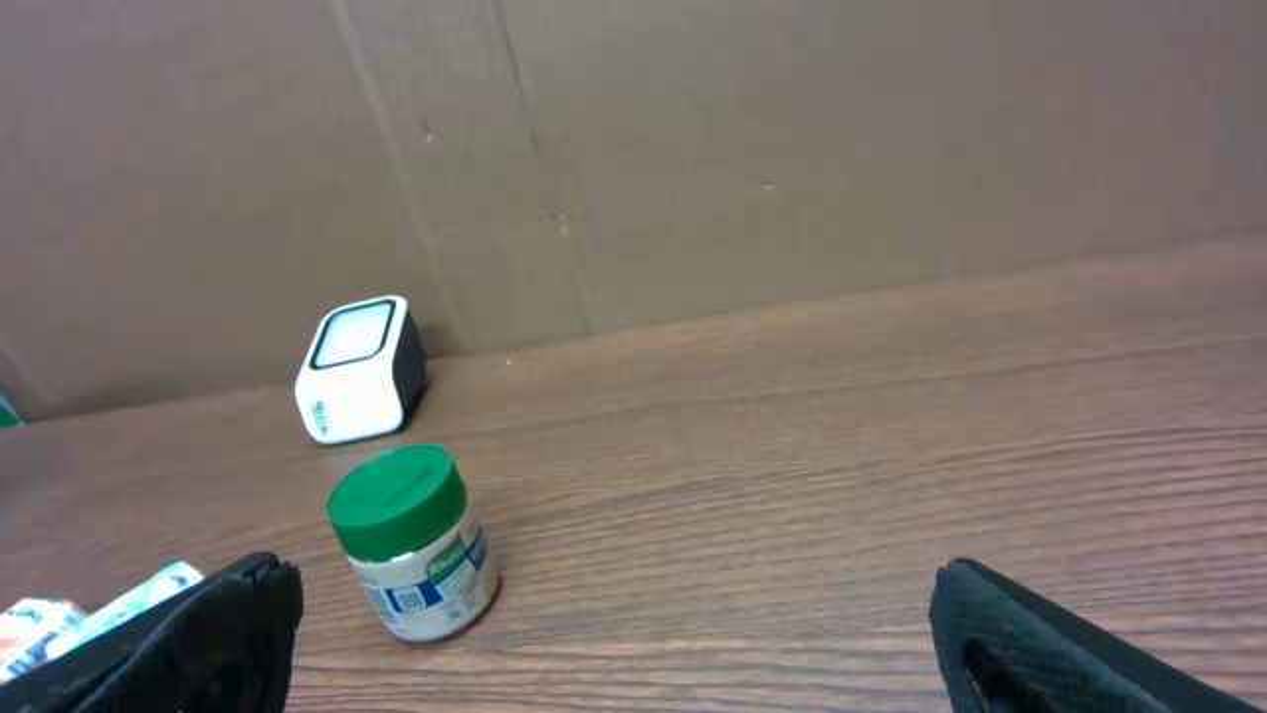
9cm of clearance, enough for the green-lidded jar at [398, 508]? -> yes
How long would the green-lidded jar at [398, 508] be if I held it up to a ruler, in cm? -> 10.1
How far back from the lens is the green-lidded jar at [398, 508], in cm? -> 30.5
